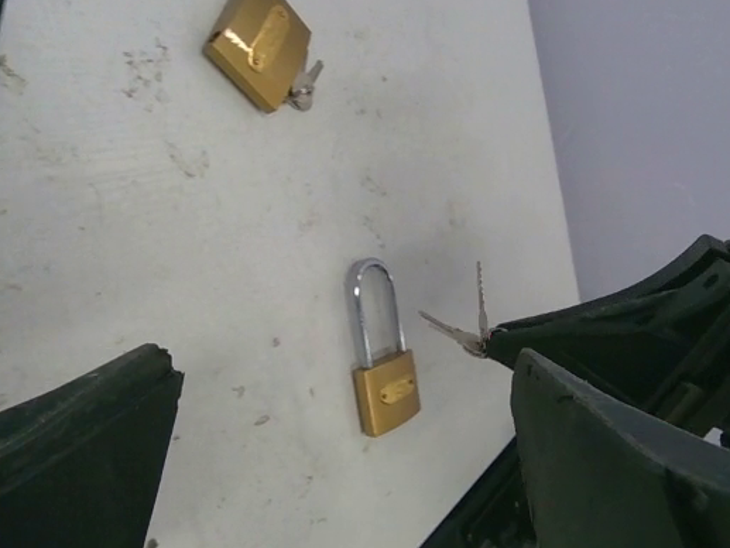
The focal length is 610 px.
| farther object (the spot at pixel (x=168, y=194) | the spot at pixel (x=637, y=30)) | the spot at pixel (x=637, y=30) |
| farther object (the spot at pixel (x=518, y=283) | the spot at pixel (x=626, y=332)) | the spot at pixel (x=518, y=283) |
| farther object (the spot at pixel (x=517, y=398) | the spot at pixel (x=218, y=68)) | the spot at pixel (x=218, y=68) |
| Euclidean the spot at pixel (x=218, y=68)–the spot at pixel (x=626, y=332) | 25.1 cm |
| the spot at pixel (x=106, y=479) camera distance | 10.7 cm |
